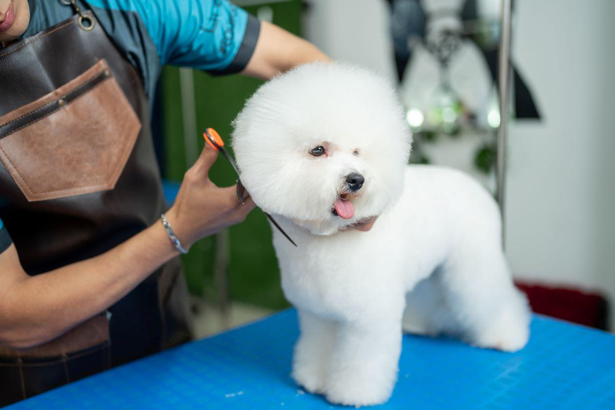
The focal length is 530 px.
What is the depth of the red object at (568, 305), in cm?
202.5
